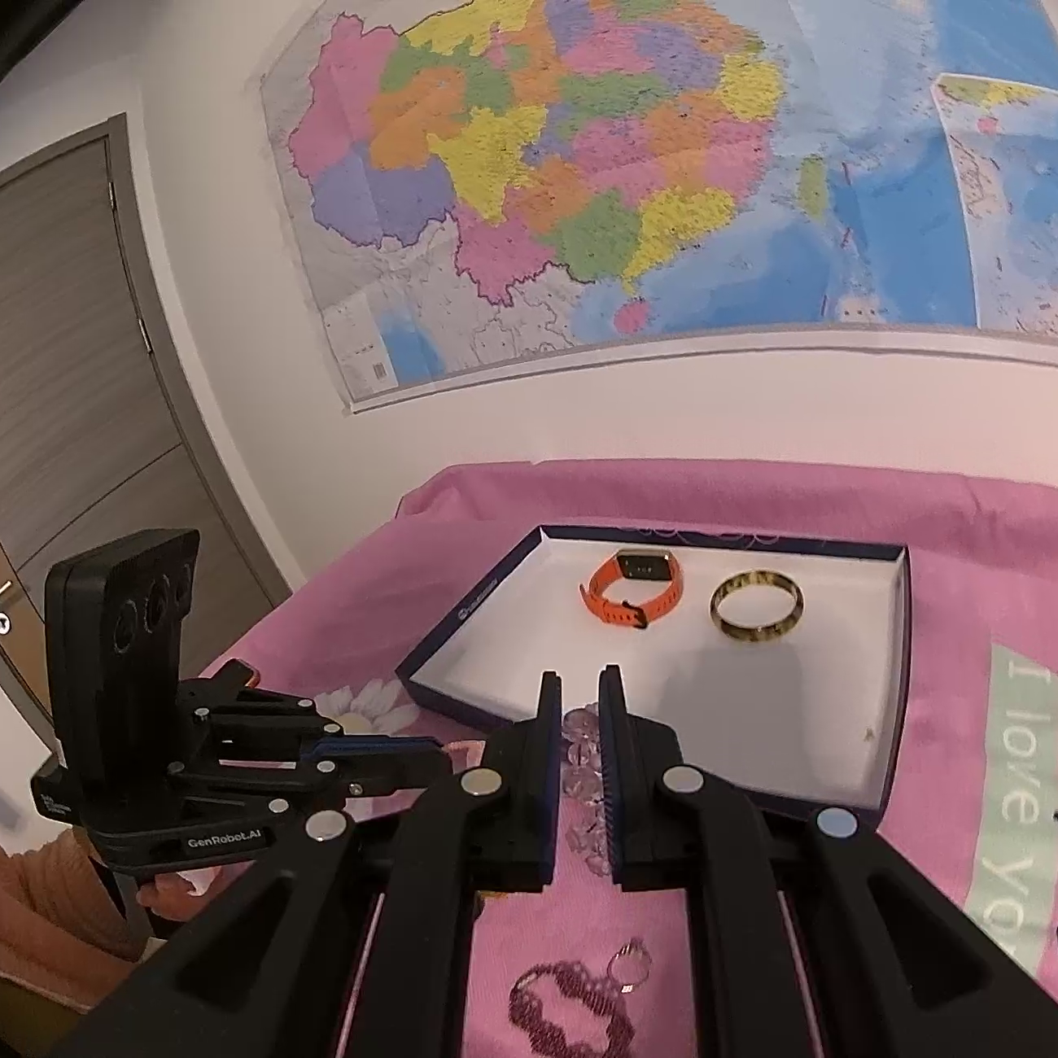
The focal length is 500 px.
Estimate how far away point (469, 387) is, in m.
0.542
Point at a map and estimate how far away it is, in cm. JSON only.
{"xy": [507, 181], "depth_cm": 35.4}
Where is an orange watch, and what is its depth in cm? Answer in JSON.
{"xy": [661, 567], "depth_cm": 36.0}
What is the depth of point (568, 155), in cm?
31.3
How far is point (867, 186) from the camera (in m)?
0.219
